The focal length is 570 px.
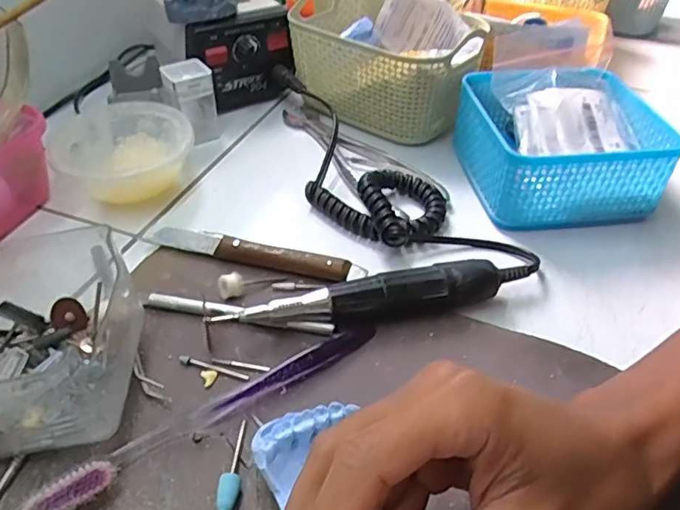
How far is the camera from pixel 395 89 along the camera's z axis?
456mm

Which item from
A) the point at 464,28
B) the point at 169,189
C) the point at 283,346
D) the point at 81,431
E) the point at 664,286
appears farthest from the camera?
the point at 464,28

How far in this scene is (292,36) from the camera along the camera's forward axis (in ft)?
1.638

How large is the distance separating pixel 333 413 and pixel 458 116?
30.6 cm

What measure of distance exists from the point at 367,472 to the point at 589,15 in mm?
563

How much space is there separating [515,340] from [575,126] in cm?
18.6

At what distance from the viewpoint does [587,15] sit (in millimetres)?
576

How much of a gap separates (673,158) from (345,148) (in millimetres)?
246

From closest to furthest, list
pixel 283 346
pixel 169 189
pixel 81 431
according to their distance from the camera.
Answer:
pixel 81 431 < pixel 283 346 < pixel 169 189

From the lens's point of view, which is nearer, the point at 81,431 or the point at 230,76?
the point at 81,431

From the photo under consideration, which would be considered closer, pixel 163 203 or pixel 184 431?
pixel 184 431

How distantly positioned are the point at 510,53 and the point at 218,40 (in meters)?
0.244

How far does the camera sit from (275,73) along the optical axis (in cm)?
53.2

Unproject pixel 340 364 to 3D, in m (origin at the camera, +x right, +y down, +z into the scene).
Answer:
(0.000, 0.061, 0.316)

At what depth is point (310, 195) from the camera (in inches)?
16.88

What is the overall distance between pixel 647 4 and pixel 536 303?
1.759 ft

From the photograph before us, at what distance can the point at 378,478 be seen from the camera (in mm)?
171

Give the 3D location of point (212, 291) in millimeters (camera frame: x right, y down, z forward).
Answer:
(-81, 23, 362)

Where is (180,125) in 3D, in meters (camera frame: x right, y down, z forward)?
(-0.124, -0.101, 0.440)

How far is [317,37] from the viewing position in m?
0.475

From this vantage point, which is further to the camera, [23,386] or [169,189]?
[169,189]

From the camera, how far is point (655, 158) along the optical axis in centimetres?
37.8

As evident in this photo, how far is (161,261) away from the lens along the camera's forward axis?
0.379 metres
